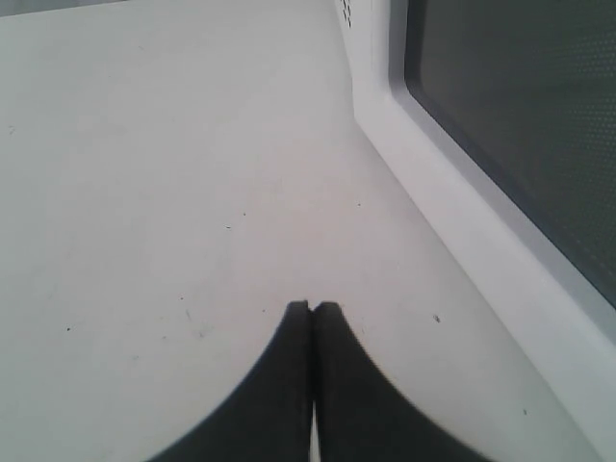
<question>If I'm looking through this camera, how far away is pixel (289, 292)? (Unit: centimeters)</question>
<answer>Close to 29.2 centimeters.</answer>
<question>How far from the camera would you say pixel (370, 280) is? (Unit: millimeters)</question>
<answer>Its depth is about 294 millimeters.</answer>
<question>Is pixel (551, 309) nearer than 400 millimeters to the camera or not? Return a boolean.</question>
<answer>true</answer>
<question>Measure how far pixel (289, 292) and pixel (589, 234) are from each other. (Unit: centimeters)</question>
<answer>Around 16.6 centimeters, point to point.</answer>
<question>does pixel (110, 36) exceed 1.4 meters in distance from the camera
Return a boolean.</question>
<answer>false</answer>
